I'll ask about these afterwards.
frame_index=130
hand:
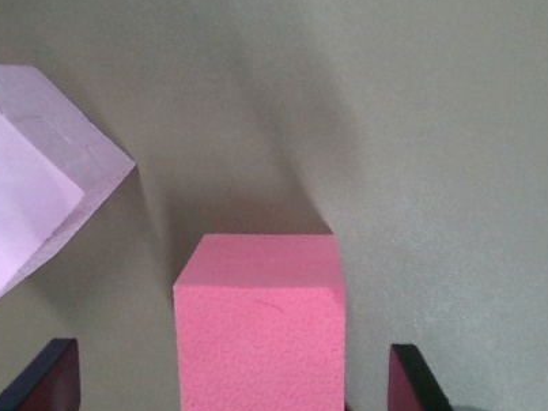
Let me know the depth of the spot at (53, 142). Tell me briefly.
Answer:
Looks like 7.4 inches.
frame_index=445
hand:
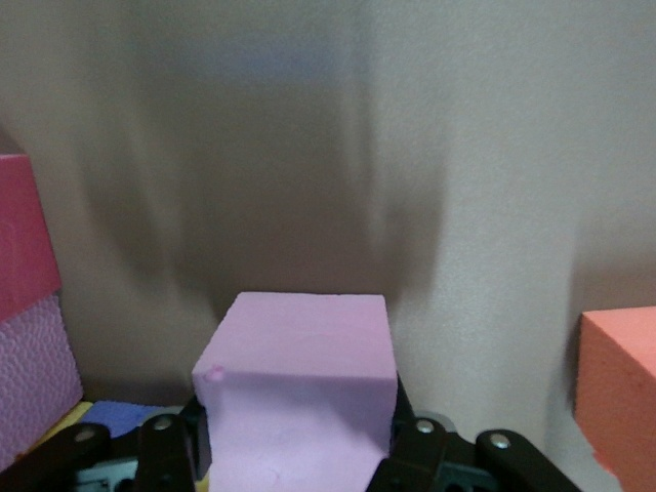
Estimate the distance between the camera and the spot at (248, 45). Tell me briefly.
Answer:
It's 5.6 inches away.
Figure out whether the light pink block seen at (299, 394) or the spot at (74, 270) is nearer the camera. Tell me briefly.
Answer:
The light pink block seen at (299, 394) is in front.
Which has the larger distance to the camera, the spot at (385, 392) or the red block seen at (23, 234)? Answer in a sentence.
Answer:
The red block seen at (23, 234) is the more distant one.
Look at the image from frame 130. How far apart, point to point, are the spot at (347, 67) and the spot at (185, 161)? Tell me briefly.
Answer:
Approximately 3.2 inches.
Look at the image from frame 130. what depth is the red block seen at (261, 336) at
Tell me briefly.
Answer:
Around 7.3 inches.
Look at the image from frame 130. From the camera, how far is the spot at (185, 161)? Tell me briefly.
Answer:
9.2 inches.
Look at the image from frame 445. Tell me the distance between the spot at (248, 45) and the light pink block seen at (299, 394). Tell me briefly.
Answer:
4.8 inches
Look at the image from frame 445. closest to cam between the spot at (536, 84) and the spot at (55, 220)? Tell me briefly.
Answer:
It looks like the spot at (536, 84) is nearer.
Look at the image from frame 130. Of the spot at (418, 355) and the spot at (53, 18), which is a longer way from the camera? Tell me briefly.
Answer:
I think the spot at (53, 18).
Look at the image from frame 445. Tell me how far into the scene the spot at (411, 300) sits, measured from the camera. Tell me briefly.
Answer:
Looks like 6.7 inches.
